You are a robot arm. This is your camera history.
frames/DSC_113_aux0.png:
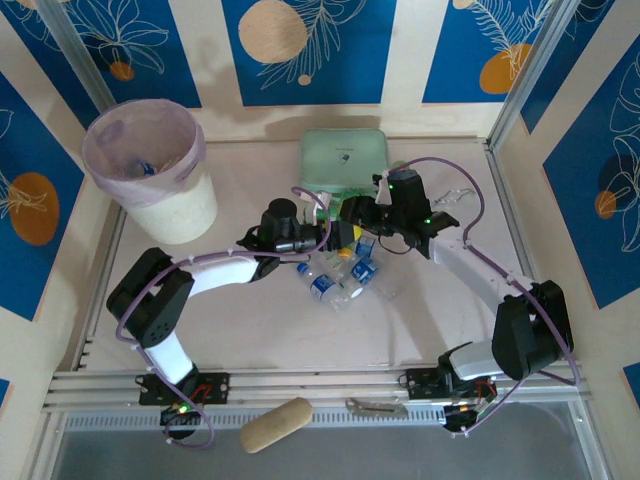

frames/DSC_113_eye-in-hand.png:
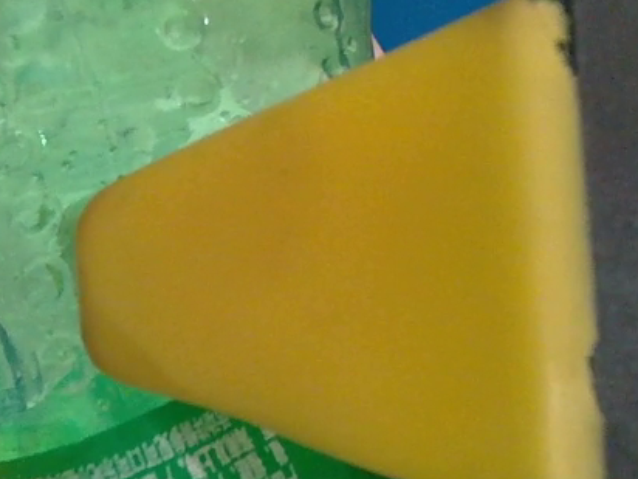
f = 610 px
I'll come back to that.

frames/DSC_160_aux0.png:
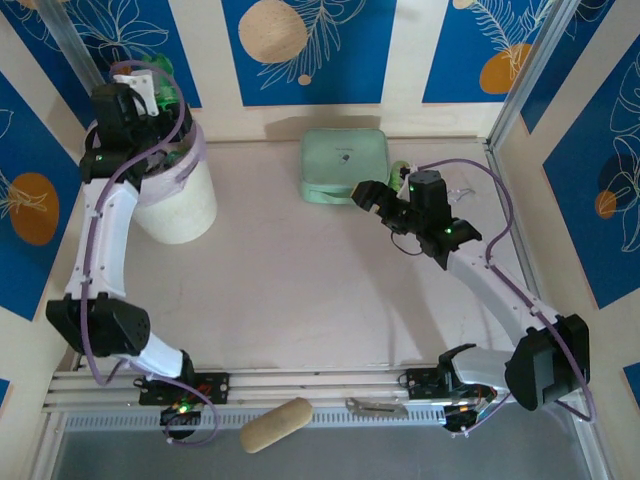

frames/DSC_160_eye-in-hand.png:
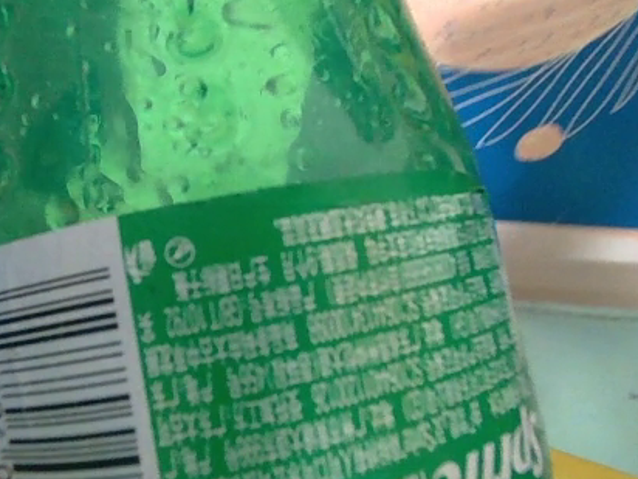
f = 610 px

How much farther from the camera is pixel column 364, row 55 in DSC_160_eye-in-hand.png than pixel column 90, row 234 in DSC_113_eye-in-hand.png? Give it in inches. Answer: 0.8 inches
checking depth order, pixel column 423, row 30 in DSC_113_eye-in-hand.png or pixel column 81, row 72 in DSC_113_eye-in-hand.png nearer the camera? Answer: pixel column 81, row 72 in DSC_113_eye-in-hand.png
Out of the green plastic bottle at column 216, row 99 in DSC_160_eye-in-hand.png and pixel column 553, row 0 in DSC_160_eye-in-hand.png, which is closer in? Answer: the green plastic bottle at column 216, row 99 in DSC_160_eye-in-hand.png
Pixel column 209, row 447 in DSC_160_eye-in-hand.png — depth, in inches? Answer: about 2.1 inches
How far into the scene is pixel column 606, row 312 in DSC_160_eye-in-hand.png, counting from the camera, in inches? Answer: about 22.0 inches
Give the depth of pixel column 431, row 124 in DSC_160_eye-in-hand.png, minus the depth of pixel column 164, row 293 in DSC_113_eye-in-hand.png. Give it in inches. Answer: 1.1 inches
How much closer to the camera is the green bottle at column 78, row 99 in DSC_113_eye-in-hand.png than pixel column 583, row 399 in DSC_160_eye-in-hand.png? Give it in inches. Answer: 16.7 inches
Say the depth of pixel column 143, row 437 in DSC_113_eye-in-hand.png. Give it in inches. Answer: about 2.3 inches
